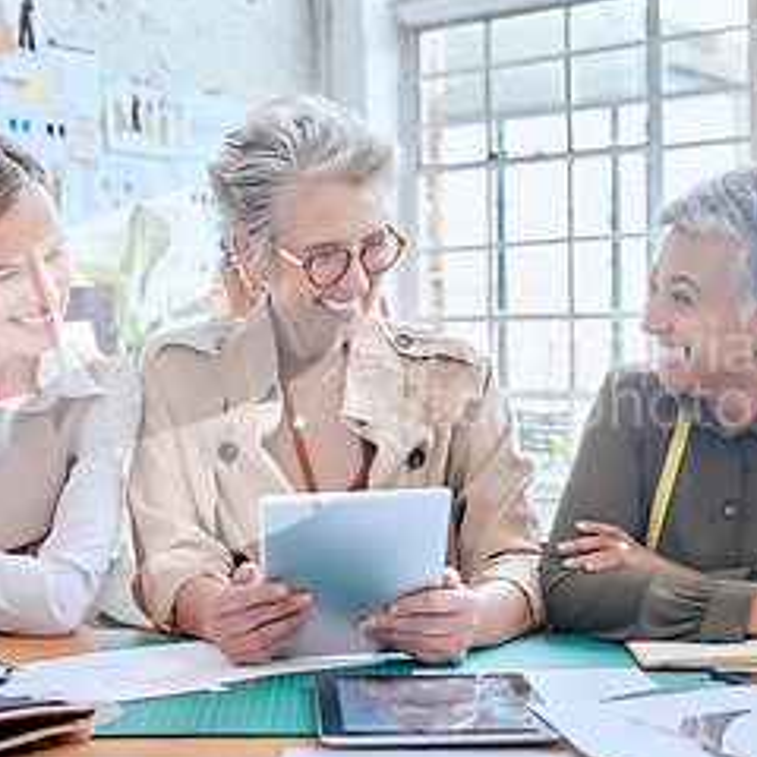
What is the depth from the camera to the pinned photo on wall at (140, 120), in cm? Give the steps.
Edge pixels: (103, 120), (178, 120)
True span across the line of sight ≈ 28.4 cm
Span in pixels = 178 − 103 = 75 px
Focal length ≈ 1350 px
Distance = focal length × true span / span in pixels = 1350 × 28.4 / 75 = 511.2 cm
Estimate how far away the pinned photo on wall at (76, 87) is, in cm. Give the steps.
Edge pixels: (73, 45), (73, 119)
True span across the line of sight ≈ 26.7 cm
Span in pixels = 119 − 45 = 74 px
Distance = focal length × true span / span in pixels = 1350 × 26.7 / 74 = 487.1 cm
